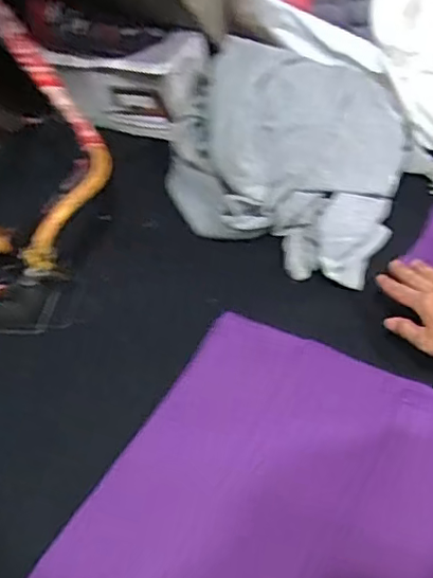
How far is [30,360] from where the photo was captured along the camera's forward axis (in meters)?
0.85

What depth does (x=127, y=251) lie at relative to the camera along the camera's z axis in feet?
2.93

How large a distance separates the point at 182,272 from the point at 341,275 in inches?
8.80

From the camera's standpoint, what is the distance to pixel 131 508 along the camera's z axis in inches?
24.46

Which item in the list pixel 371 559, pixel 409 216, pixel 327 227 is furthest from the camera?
pixel 409 216

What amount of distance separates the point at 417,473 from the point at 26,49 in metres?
0.75

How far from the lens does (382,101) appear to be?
0.93 meters

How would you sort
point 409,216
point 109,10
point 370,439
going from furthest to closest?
point 109,10 > point 409,216 > point 370,439

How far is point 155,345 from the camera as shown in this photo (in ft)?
2.83

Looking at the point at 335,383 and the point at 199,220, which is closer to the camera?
the point at 335,383

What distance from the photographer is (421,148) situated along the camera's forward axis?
3.038 ft

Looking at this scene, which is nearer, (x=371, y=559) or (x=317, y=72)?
(x=371, y=559)

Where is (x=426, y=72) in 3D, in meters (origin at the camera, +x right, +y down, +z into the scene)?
(0.314, -0.313, 0.929)

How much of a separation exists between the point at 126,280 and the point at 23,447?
273 millimetres

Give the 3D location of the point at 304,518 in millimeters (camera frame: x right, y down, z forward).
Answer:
(94, 250, 614)

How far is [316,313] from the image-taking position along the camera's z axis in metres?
0.82

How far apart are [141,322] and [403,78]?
0.54 meters

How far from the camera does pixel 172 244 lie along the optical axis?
2.948 ft

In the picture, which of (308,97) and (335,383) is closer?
(335,383)

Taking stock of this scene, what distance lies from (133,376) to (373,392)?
0.35m

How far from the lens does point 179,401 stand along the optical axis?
711 mm

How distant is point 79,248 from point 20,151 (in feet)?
1.15

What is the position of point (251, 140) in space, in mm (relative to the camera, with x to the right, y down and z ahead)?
(51, -188, 842)
